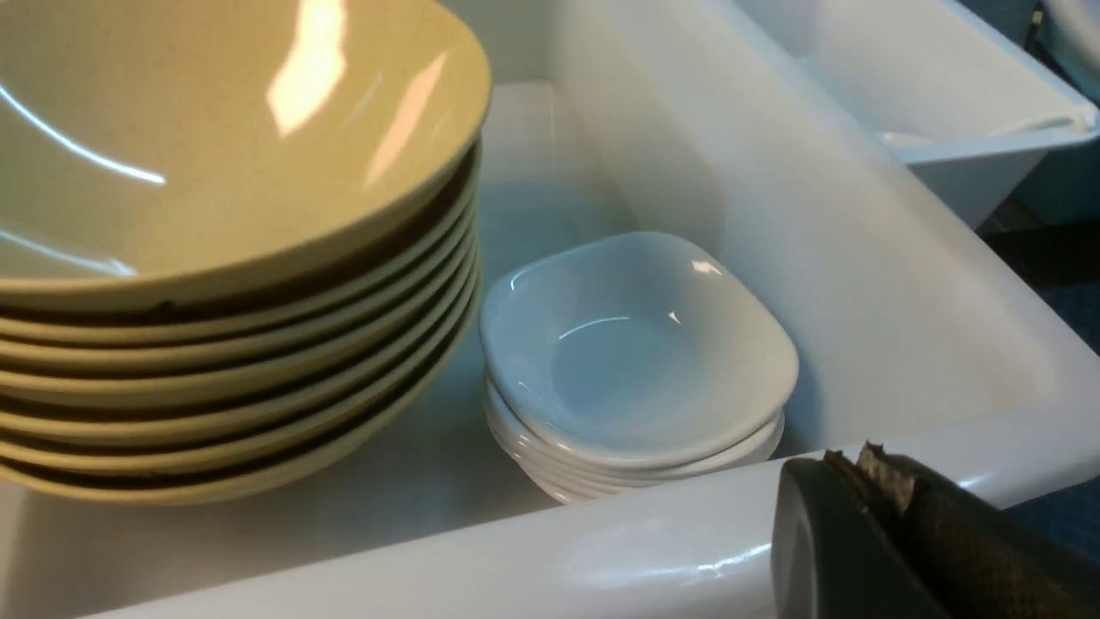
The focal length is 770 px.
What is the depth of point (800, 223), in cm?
34.0
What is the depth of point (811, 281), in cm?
33.9
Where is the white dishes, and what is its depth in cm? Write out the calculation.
Position in the image: (641, 352)
Opposite edges: (505, 399), (765, 308)
Size in pixels = sqrt((765 - 505)**2 + (399 - 308)**2) = 275 px
Actual size ~ 12.5 cm
Depth = focal length * actual size / size in pixels = 770 * 12.5 / 275 = 35.0 cm
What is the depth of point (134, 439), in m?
0.238
